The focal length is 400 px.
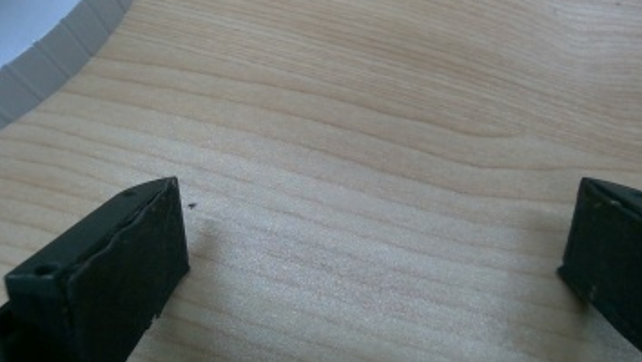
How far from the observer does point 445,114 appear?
0.112 m

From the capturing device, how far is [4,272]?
9.9 cm

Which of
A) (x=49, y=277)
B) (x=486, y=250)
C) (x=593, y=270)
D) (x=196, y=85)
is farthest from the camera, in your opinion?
(x=196, y=85)

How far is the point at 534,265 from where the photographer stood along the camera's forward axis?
0.093 meters

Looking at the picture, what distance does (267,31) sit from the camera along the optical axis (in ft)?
0.422

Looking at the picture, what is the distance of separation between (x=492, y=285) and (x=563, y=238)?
0.89 inches

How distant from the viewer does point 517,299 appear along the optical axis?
3.54 inches

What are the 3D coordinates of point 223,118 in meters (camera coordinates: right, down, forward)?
(-0.028, -0.018, 0.115)

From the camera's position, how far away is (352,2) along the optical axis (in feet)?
0.436

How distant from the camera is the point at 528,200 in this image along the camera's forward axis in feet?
0.329

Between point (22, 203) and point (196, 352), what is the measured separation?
2.44 inches

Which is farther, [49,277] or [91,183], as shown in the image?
[91,183]

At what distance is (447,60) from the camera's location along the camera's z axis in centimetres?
12.1

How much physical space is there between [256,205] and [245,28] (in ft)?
0.209

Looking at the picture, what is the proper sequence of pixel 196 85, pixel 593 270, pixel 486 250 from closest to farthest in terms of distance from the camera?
pixel 593 270 → pixel 486 250 → pixel 196 85

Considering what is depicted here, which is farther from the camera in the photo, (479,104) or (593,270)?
(479,104)

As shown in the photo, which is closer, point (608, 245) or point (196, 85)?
point (608, 245)

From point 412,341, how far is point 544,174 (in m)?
0.057

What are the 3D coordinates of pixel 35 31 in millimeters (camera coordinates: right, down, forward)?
(-81, -43, 114)

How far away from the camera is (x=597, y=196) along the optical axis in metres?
0.073

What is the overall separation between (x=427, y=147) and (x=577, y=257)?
1.80 inches

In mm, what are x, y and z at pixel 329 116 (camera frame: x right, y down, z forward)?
(3, -19, 114)

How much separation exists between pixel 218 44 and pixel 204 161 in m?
0.043
